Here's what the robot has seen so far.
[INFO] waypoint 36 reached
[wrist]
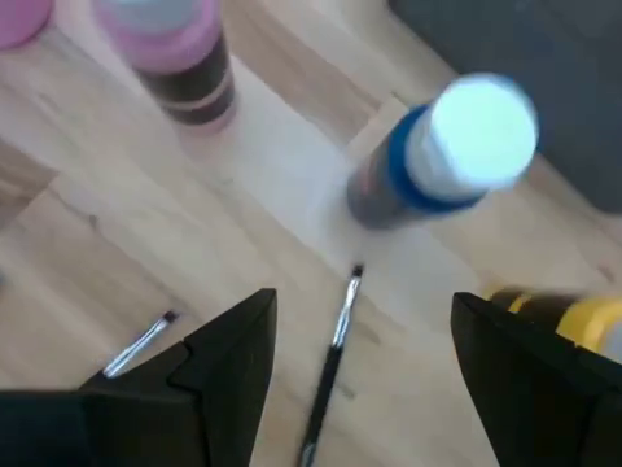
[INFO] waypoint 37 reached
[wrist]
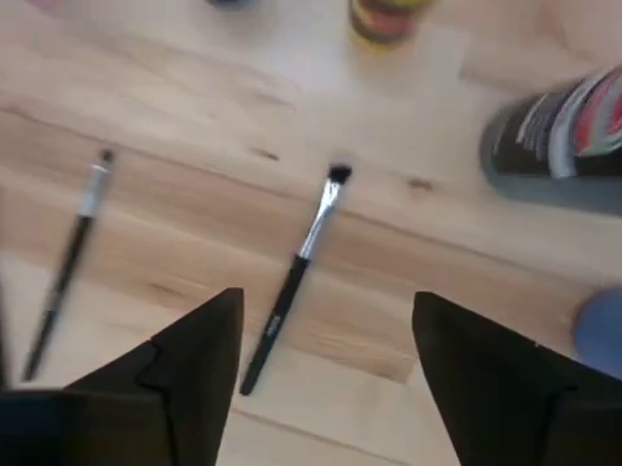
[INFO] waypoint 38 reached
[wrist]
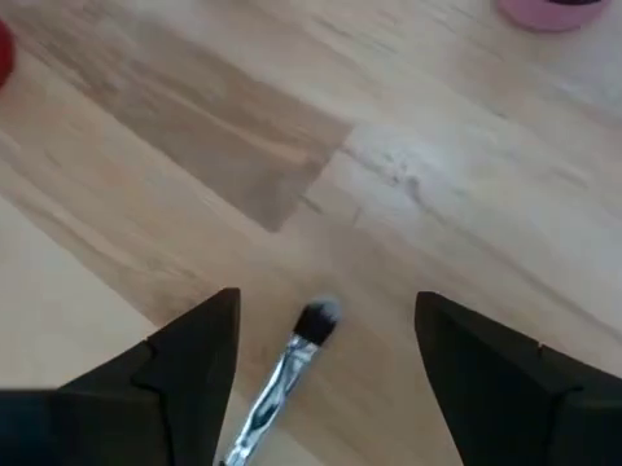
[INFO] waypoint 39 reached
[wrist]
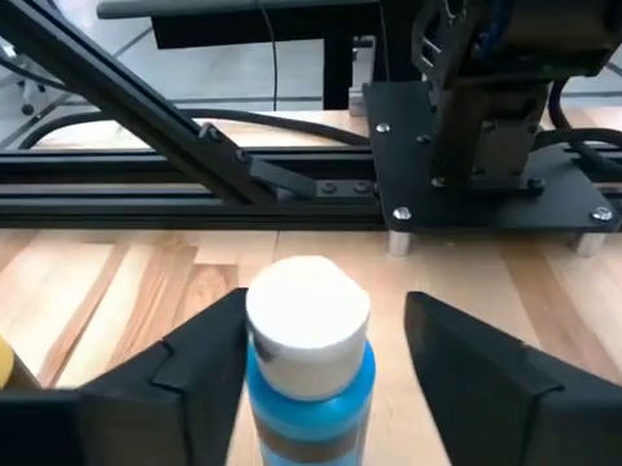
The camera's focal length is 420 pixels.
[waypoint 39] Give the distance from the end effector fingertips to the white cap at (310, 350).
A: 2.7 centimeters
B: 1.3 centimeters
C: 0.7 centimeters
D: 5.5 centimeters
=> A
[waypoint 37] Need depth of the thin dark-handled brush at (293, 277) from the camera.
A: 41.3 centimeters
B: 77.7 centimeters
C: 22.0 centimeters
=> C
